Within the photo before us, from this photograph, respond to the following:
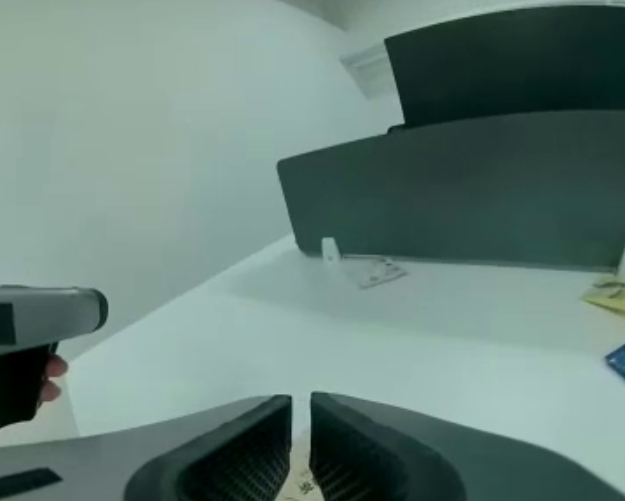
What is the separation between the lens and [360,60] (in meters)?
2.808

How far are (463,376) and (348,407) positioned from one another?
0.225 metres

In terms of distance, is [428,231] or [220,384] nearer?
[220,384]

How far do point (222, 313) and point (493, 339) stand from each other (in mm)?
458

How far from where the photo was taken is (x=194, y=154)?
136.4 centimetres

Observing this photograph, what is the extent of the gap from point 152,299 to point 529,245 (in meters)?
1.426

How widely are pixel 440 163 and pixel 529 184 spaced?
146mm

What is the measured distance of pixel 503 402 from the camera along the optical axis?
0.200m

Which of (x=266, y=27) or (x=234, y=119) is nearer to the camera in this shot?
(x=234, y=119)

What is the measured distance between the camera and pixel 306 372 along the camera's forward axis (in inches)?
12.04

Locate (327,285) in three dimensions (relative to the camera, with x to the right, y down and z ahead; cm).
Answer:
(2.9, 6.9, 51.4)

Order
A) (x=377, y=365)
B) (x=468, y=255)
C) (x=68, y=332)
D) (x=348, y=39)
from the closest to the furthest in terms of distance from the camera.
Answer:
(x=68, y=332) < (x=377, y=365) < (x=468, y=255) < (x=348, y=39)

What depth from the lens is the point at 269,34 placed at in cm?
183.1

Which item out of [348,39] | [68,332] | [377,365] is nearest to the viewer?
[68,332]

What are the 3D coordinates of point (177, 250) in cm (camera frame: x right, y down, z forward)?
(-70.8, -0.5, 128.1)

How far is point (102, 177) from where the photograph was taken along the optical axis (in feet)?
3.220

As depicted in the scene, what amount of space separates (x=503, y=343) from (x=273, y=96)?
210.3 cm

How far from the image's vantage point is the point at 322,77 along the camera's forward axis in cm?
238.5

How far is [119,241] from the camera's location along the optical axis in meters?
1.049

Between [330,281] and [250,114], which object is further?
[250,114]

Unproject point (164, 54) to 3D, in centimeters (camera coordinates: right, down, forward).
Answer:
(-81.5, -112.2, 118.0)

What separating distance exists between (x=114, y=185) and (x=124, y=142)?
226mm

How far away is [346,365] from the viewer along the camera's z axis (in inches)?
11.94
